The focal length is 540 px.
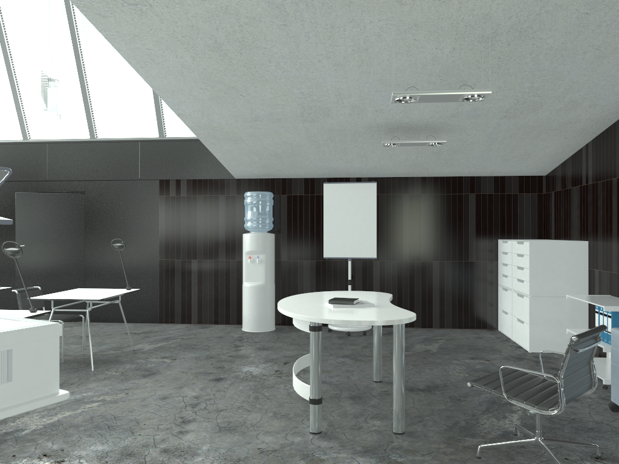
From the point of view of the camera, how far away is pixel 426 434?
337 centimetres

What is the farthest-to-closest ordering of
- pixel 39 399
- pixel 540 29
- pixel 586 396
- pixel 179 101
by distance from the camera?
pixel 179 101 > pixel 586 396 > pixel 540 29 > pixel 39 399

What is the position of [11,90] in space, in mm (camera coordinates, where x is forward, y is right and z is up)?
(7328, -4070, 1930)

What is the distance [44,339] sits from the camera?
1909mm

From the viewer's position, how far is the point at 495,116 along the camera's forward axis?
487 centimetres

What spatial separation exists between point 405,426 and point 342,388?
0.90 metres

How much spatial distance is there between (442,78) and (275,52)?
131 centimetres

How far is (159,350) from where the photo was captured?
5.70 metres

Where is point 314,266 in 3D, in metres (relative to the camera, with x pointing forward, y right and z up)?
(7.13, 0.06, -0.45)

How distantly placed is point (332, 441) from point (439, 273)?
4099 millimetres

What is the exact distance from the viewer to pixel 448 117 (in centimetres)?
493

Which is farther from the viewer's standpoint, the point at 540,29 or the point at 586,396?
the point at 586,396

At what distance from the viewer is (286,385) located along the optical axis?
4.41 m

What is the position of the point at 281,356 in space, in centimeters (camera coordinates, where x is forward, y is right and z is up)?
(543, -28, -126)

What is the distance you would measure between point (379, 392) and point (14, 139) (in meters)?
6.35

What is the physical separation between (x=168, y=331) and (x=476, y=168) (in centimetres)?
433

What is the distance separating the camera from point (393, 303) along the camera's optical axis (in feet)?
23.1

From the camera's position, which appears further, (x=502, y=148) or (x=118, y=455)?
(x=502, y=148)

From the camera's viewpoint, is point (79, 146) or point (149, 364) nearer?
point (149, 364)

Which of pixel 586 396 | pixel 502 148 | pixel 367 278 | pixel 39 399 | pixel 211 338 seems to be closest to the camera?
pixel 39 399

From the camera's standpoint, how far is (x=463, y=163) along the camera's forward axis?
6.37m

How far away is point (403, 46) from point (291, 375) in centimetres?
286

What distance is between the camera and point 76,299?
4846 millimetres
